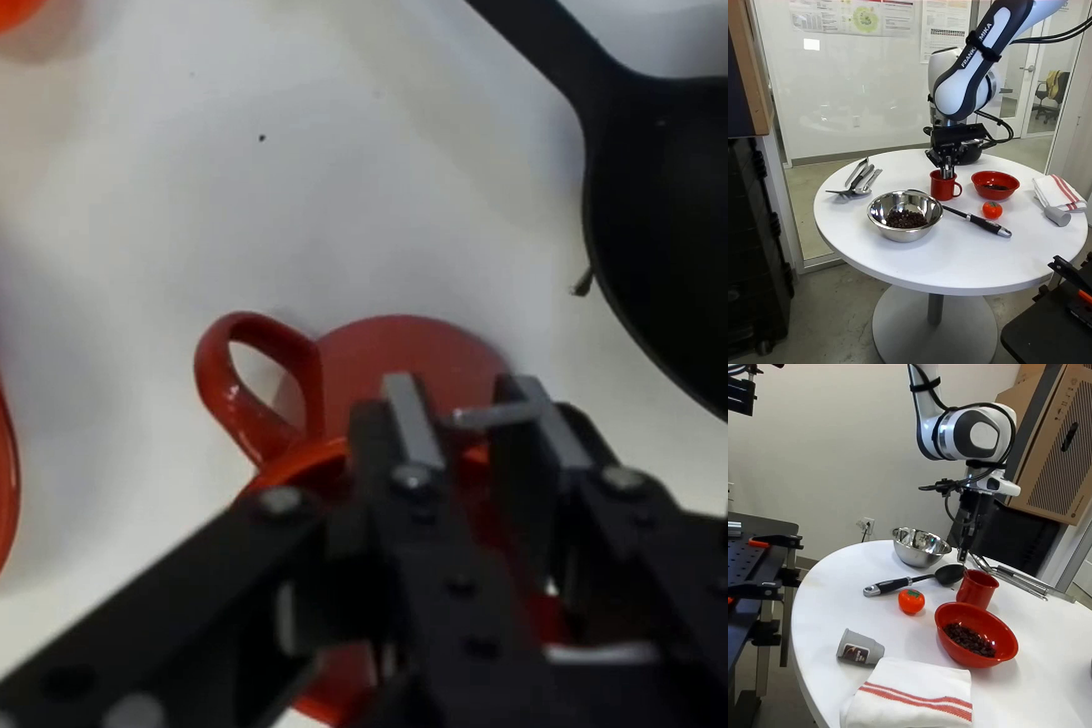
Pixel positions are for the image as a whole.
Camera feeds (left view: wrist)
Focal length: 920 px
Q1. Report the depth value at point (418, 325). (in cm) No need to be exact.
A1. 27 cm, roughly.

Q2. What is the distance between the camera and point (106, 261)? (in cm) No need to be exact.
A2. That's 27 cm.

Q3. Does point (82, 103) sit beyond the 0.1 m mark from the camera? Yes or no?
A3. Yes.

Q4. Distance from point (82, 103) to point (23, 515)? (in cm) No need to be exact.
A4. It comes to 15 cm.

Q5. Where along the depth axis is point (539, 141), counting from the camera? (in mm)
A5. Close to 248 mm.

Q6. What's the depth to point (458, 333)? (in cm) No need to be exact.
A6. I'd say 27 cm.

